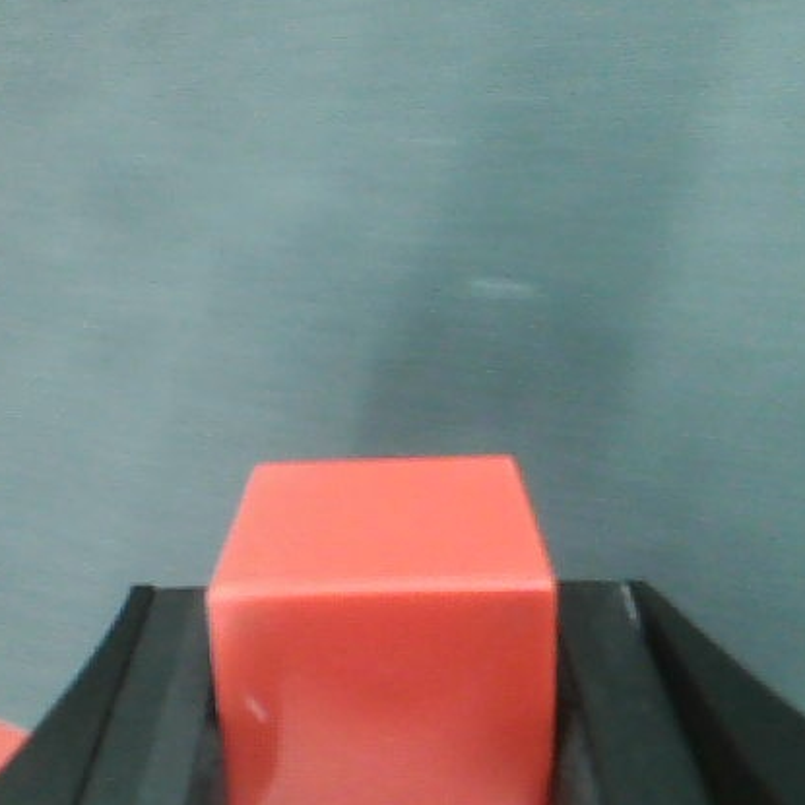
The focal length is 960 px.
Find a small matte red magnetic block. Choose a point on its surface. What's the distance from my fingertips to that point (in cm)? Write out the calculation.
Where the fingertips would meet: pixel (379, 628), depth ≈ 12.0 cm
Small matte red magnetic block: pixel (381, 596), depth ≈ 9.4 cm
Ahead = object depth − fingertip depth = 9.4 − 12.0 = -2.6 cm
Right of the fingertips ≈ 0.0 cm
Down from the fingertips ≈ -1.0 cm
Straight-line distance = √(ahead² + right² + down²) = √((-2.6)² + 0.0² + (-1.0)²) = 2.8 cm
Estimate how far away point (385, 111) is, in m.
0.243
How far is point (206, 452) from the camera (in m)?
0.235
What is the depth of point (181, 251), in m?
0.243
